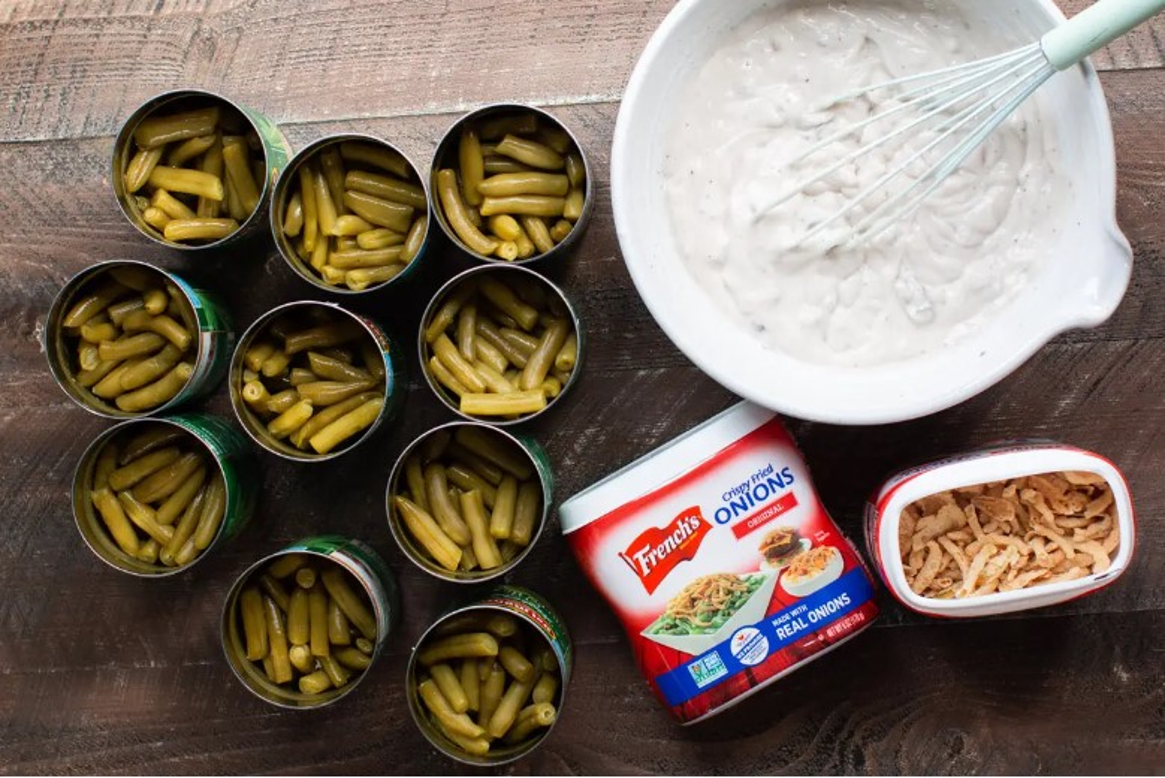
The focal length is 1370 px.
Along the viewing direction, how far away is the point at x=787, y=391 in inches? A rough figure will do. The camera is 24 inches from the point at x=787, y=391.
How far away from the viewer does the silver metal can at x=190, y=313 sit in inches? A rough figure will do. Somewhere near 26 inches.
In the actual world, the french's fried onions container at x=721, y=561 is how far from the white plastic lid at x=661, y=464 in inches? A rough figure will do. approx 2 inches
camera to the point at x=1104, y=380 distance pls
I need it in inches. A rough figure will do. Close to 27 inches.
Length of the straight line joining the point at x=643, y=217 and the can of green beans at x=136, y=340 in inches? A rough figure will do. I get 10 inches.
